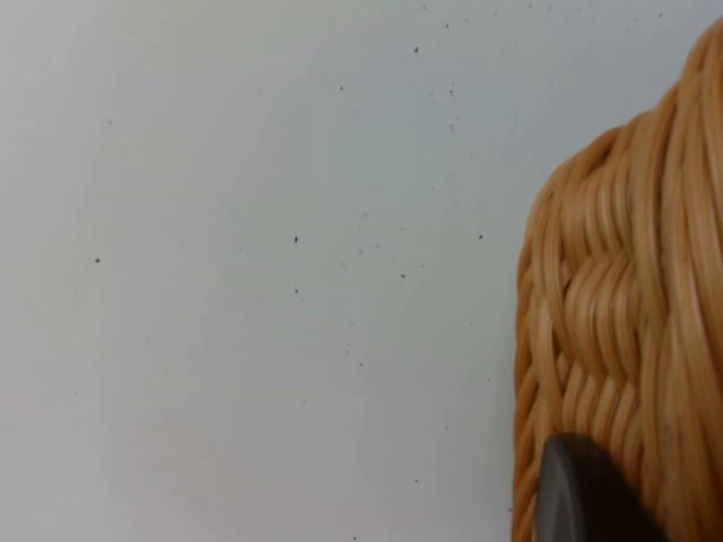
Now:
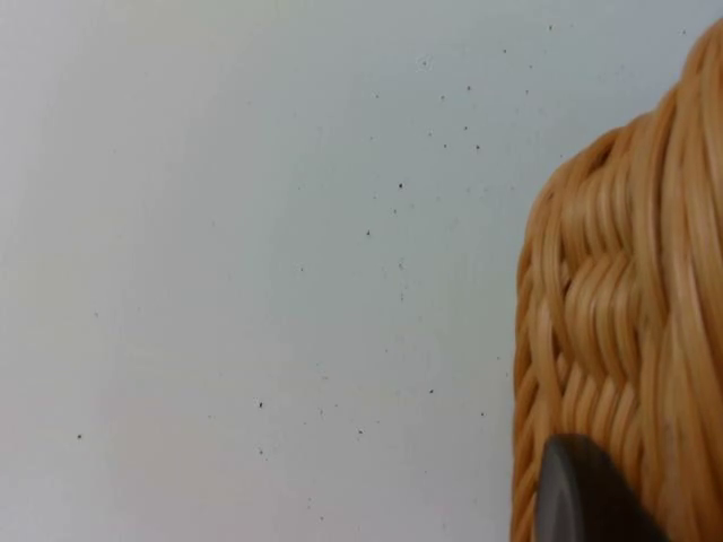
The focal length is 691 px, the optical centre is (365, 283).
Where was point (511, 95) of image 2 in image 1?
out of view
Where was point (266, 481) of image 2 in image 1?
[302, 321]
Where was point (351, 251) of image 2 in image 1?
[396, 71]
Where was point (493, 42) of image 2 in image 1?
out of view
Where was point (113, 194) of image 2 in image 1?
out of view
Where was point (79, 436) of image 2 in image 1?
[99, 261]
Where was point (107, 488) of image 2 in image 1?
[132, 319]
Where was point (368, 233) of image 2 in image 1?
[415, 51]
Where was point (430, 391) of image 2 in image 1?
[479, 235]
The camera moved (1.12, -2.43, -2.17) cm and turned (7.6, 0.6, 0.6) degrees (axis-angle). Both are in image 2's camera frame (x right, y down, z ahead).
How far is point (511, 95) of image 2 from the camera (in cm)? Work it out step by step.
Same point in image 1: out of view, so can't triangulate
Estimated depth ≈ 28.1 cm
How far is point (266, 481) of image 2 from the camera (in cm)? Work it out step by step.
Same point in image 1: (302, 321)
Lens distortion: small
Corrected for the turn = (302, 321) rotated by (-7.6, -0.6, -0.6) degrees = (294, 415)
Parallax in y = 415 - 481 = -66 px
Pixels from centre = 415 - 283 = 132 px
Depth = (focal length × move down - pixels from centre × move ahead) / parallax = (691 × (-2.43) - 132 × (-2.17)) / (-66) = (-1679.13 - (-286.44)) / (-66) = -1392.69 / (-66) = 21.1 cm
